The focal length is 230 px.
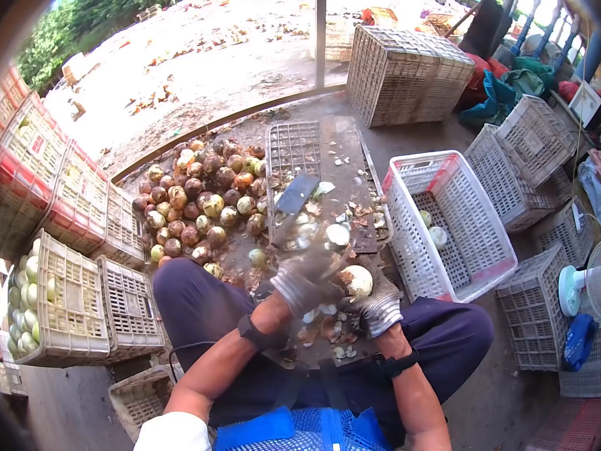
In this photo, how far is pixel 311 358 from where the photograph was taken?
0.691 m

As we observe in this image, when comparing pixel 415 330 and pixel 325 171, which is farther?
pixel 325 171

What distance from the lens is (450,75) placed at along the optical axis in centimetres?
79.9

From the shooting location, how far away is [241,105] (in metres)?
1.261

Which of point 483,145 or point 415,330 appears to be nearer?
point 415,330

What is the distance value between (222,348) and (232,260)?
1.946 feet

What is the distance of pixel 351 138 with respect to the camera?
739 millimetres

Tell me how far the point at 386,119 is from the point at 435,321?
40.35 inches

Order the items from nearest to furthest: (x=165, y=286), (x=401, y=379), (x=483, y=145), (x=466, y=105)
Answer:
1. (x=401, y=379)
2. (x=165, y=286)
3. (x=483, y=145)
4. (x=466, y=105)

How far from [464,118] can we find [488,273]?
1002 millimetres

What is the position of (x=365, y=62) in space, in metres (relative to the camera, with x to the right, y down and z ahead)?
(0.291, -0.780, 0.866)

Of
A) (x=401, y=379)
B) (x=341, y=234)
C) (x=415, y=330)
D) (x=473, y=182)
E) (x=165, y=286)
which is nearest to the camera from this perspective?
(x=401, y=379)

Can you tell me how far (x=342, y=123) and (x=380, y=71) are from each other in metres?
0.360

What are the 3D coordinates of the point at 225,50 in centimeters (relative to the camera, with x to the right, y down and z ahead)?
(-76.7, -174.6, 173.2)

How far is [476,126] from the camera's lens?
1072 mm

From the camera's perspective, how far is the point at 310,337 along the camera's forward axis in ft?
2.369

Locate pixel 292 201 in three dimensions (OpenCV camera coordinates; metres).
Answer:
(-0.023, -0.066, 0.648)

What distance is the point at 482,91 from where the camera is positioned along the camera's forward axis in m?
0.992

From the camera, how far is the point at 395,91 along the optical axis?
0.873 m

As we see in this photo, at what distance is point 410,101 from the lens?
0.929 meters

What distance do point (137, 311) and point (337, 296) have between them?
776mm

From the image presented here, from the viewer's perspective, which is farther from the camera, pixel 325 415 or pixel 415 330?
pixel 415 330

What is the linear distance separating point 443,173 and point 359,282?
0.747 m
